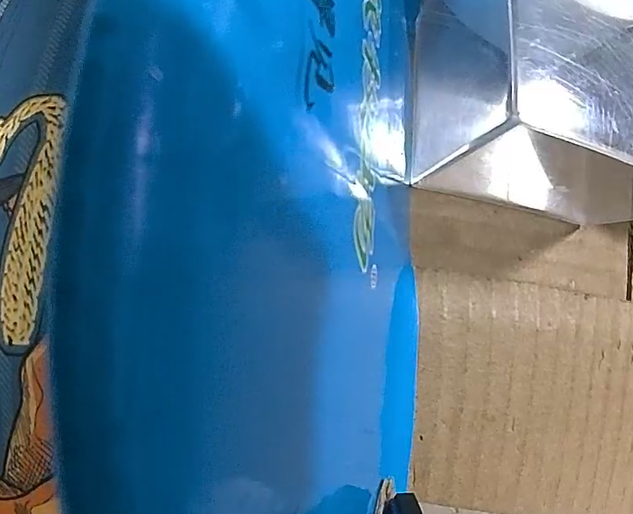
What's the depth to the spot at pixel 541,320? Tell me briefly. Answer: Estimated at 25.9 centimeters.
The spot at pixel 556,290 and the spot at pixel 13,512: which is further from the camera? Answer in a sentence. Answer: It's the spot at pixel 556,290.
Looking at this photo, what's the depth of the spot at pixel 426,493? Tell me briefly. Answer: 24.3 centimeters or so.
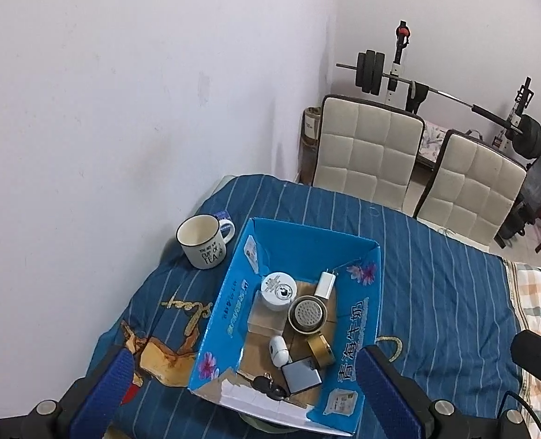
What's the depth to the spot at pixel 90,163? Tell me briefly. Answer: Estimated at 38.5 centimeters.
The spot at pixel 330,261 and the spot at pixel 151,389: which is further from the camera? Answer in a sentence. Answer: It's the spot at pixel 330,261.
Looking at this photo, what's the depth of the spot at pixel 449,97? Tell me briefly. Answer: 172.0 centimeters or so.
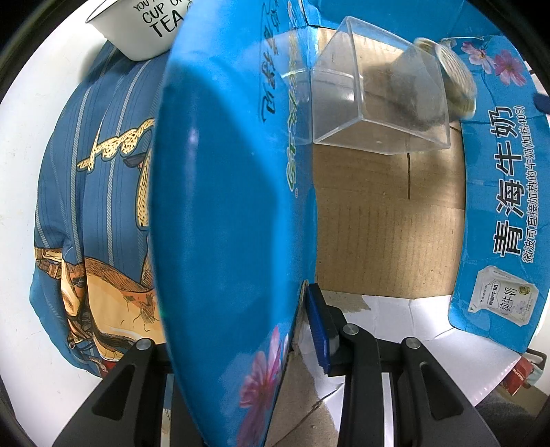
What's the depth to the spot at pixel 360,388? Tell me briefly. Answer: Estimated at 4.5 centimeters.
The spot at pixel 354,398 and the spot at pixel 448,196: which is further from the camera? Answer in a sentence. Answer: It's the spot at pixel 448,196.
Looking at this photo, what's the depth of the spot at pixel 347,192? Tell me briefly. Answer: 25.6 centimeters or so.
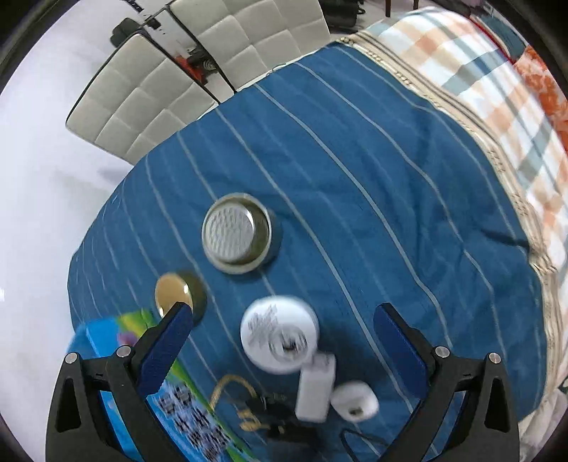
What's the depth to the spot at pixel 242,171? Tell me briefly. Answer: Estimated at 24.7 centimeters.
The spot at pixel 382,403 and the spot at pixel 324,79: which is further from the camera? Answer in a sentence. Answer: It's the spot at pixel 324,79.
Looking at this photo, what's the depth of the spot at pixel 257,166? Tell me briefly. Answer: 24.3 centimeters or so.
